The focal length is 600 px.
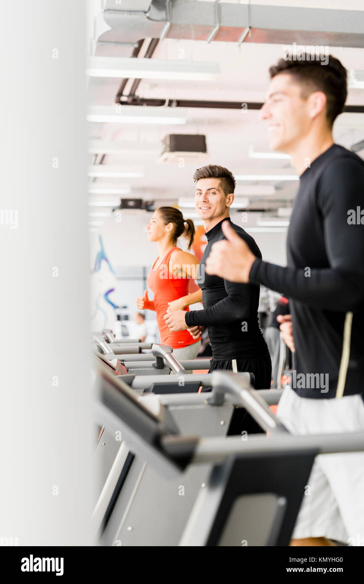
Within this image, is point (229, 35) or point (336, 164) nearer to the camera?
point (336, 164)

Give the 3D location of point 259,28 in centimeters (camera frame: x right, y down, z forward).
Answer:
(54, -183, 418)

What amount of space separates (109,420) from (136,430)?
58mm

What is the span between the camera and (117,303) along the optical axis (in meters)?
13.9

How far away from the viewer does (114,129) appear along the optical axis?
8711 mm

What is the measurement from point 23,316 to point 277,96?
899 millimetres

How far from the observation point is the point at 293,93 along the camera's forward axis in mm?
1396

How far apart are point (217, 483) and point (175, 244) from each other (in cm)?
226

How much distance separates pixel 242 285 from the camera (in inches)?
89.5

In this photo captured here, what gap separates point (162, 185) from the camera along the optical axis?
39.3 ft

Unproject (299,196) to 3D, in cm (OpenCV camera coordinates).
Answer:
(27, -22, 138)

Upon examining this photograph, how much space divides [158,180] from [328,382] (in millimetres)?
10537

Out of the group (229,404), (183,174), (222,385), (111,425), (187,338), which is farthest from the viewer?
(183,174)

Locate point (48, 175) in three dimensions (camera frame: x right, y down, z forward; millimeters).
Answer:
(-176, -153, 795)

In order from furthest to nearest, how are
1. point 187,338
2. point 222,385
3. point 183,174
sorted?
point 183,174 > point 187,338 > point 222,385

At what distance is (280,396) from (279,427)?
1.37 feet

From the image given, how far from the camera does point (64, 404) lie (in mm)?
799

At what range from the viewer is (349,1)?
4961mm

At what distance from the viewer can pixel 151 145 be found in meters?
7.95

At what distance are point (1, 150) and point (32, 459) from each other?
0.41m

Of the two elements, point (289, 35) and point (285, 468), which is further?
point (289, 35)

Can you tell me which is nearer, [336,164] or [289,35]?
[336,164]

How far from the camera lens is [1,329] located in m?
0.80
